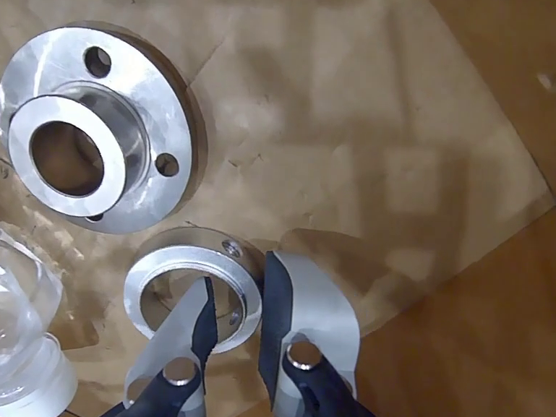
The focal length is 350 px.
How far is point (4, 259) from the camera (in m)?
0.102
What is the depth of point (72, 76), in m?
0.094
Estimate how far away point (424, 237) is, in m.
0.131
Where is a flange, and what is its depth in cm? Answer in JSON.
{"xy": [92, 109], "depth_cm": 8.9}
